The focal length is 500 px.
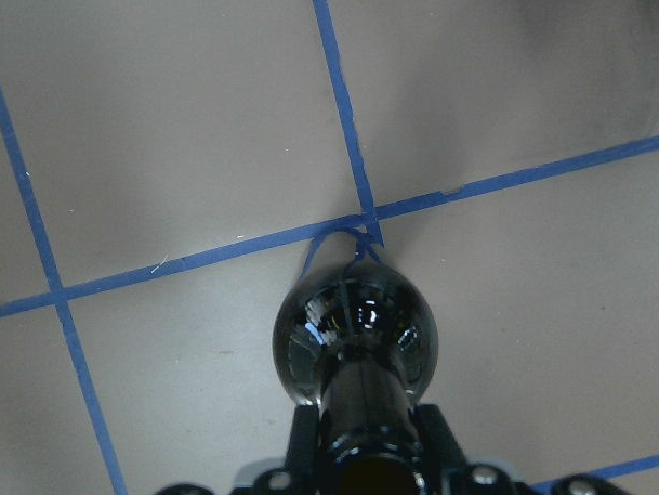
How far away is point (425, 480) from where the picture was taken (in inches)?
4.90

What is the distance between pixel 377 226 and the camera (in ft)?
1.202

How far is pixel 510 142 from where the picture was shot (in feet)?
1.171

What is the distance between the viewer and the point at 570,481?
10.6cm

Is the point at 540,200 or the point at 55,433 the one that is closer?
the point at 540,200

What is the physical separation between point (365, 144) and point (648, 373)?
0.903 feet

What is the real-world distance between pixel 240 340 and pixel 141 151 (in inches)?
6.20

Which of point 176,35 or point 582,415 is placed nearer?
point 176,35

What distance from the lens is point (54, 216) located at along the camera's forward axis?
0.371m

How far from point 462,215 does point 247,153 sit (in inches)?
6.40

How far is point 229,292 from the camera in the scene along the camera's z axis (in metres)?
0.375

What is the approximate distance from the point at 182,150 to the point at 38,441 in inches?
10.09

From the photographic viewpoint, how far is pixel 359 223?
36.6 cm

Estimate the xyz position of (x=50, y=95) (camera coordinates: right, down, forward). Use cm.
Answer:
(-20.1, -10.9, 36.0)

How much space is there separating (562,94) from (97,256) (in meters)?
0.357

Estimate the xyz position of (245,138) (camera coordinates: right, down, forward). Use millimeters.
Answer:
(-61, -79, 361)

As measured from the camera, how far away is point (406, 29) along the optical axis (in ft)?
1.145

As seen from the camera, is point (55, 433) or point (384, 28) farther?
point (55, 433)

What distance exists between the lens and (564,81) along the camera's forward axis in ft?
1.152

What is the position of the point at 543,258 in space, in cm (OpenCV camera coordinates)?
(15.8, 0.8, 36.7)

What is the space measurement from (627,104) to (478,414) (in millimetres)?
251
